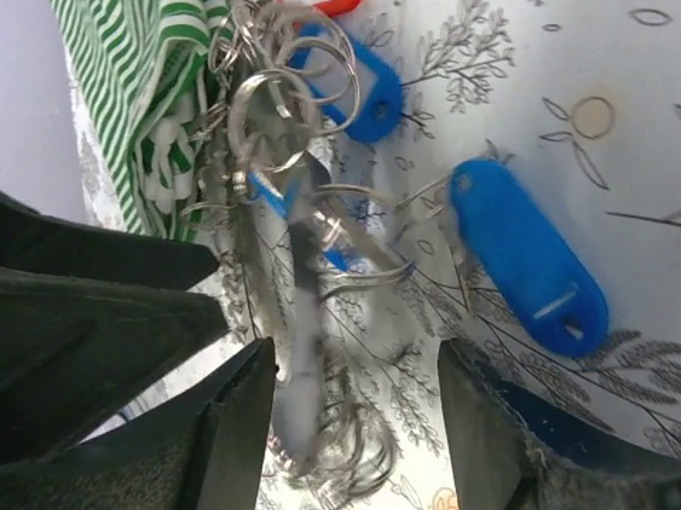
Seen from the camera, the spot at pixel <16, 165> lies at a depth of 53.4 cm.
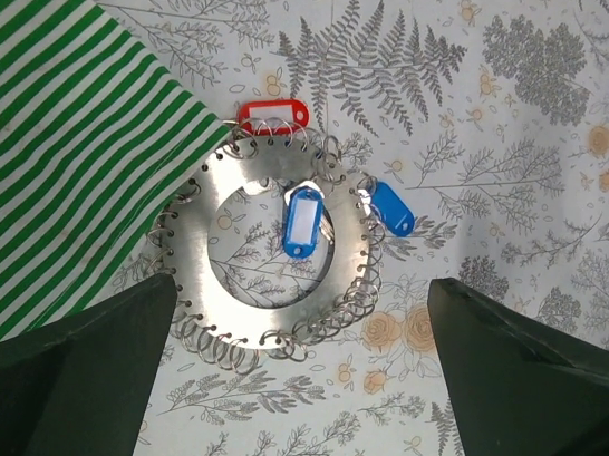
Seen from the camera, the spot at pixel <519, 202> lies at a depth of 36.7 cm.
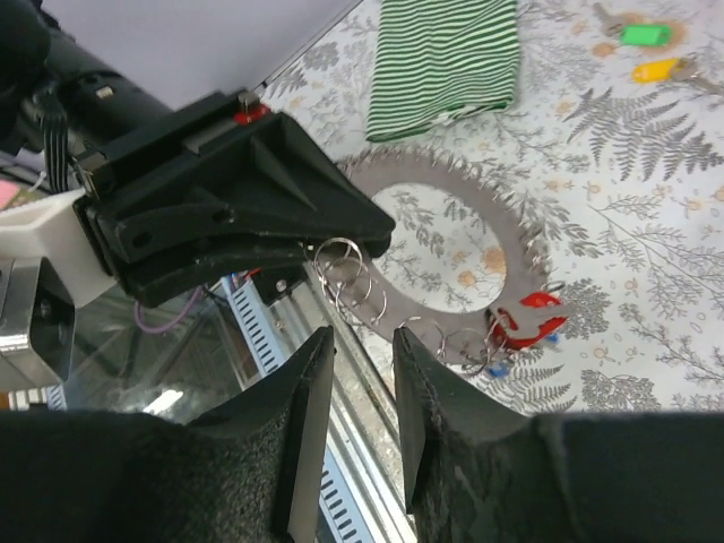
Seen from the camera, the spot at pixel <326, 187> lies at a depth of 21.6 cm.
